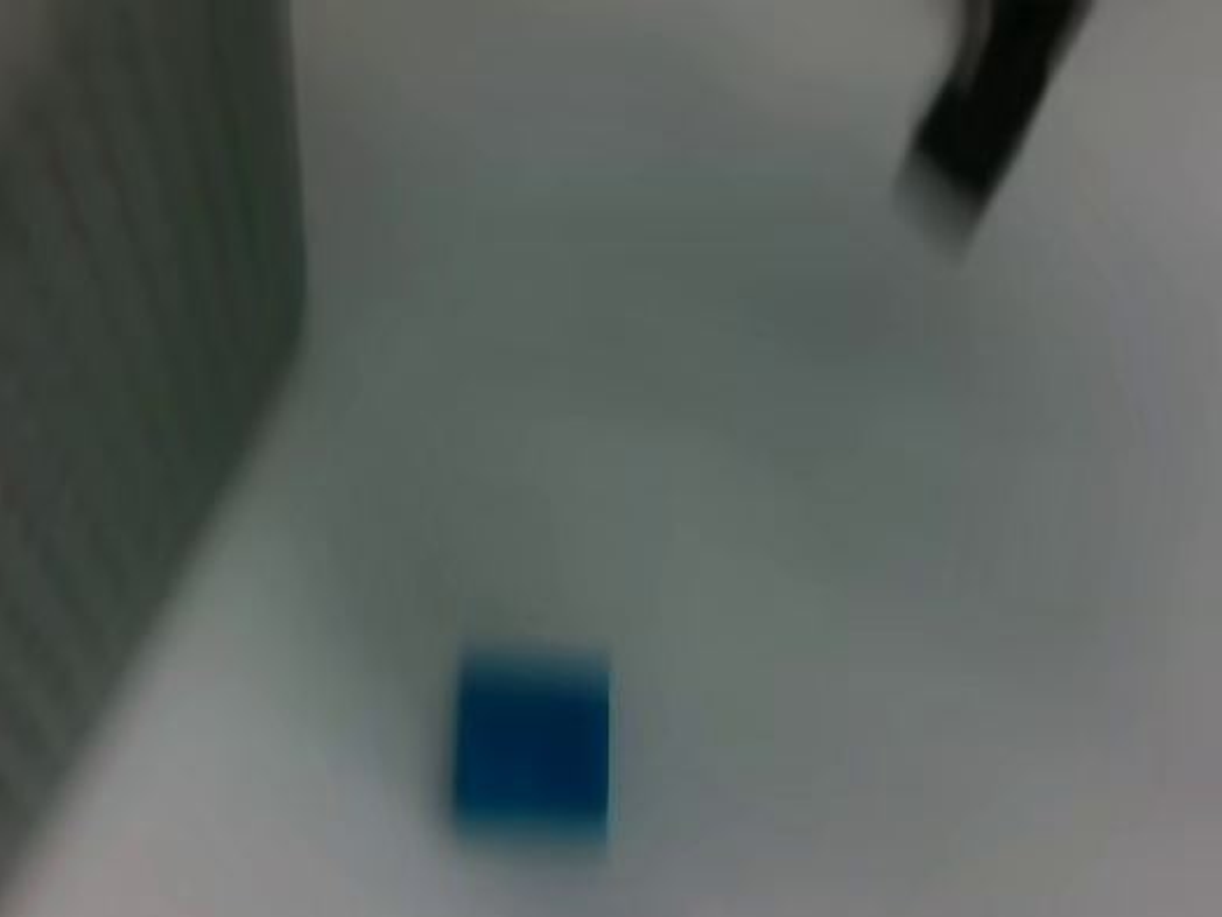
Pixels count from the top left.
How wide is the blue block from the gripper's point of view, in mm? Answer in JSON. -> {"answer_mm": 33}
